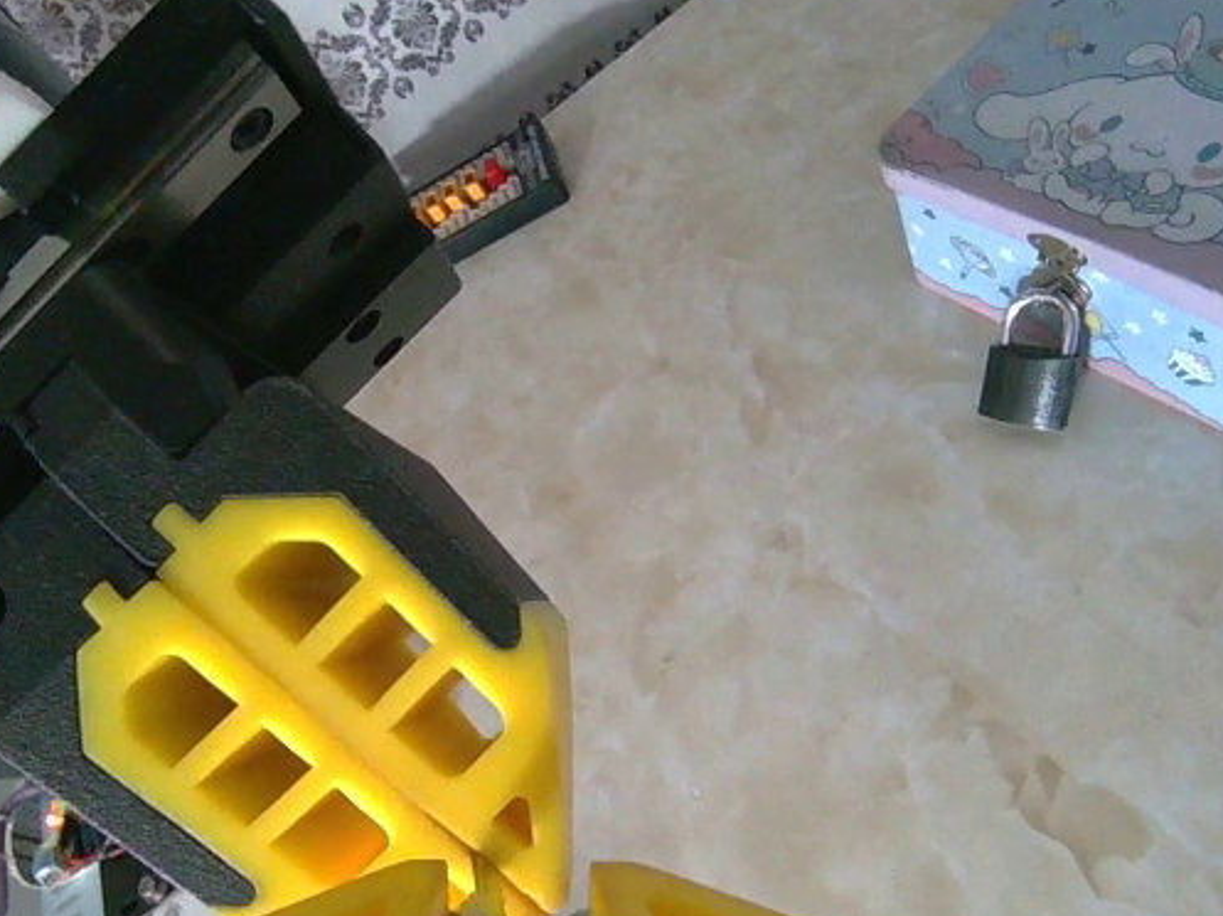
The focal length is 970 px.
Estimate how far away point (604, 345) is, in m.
0.506
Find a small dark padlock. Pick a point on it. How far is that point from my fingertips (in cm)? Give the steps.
Where the fingertips would meet: at (523, 910), depth ≈ 9.3 cm
Small dark padlock: at (1034, 375), depth ≈ 35.8 cm
Forward = object depth - fingertip depth = 35.8 - 9.3 = 26.5 cm
Right of the fingertips ≈ 19.2 cm
Down from the fingertips ≈ -9.8 cm
Total distance = √(forward² + right² + down²) = √(26.5² + 19.2² + (-9.8)²) = 34.2 cm
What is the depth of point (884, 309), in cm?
43.3
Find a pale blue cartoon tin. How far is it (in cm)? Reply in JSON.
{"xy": [1120, 121], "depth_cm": 33.2}
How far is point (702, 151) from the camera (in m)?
0.541
